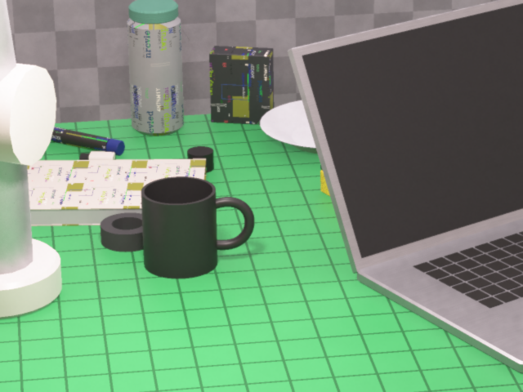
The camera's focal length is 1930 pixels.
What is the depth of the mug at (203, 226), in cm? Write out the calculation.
Physical size ~ 10.7 cm
Edges: (142, 229), (253, 224)
Size in the image = sqrt((253 - 142)**2 + (229 - 224)**2) = 111 px
Depth = focal length * physical size / size in the image = 1930 * 10.7 / 111 = 186.0 cm
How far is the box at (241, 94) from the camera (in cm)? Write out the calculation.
Physical size ~ 8.9 cm
Edges: (241, 46), (241, 123)
Size in the image = 123 - 46 = 77 px
Depth = focal length * physical size / size in the image = 1930 * 8.9 / 77 = 223.1 cm
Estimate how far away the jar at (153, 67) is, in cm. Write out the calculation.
Physical size ~ 5.9 cm
Edges: (129, 68), (181, 67)
Size in the image = sqrt((181 - 129)**2 + (68 - 67)**2) = 52 px
Depth = focal length * physical size / size in the image = 1930 * 5.9 / 52 = 219.0 cm
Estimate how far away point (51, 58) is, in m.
2.54
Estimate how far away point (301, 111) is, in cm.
223.0
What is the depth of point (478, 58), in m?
1.94
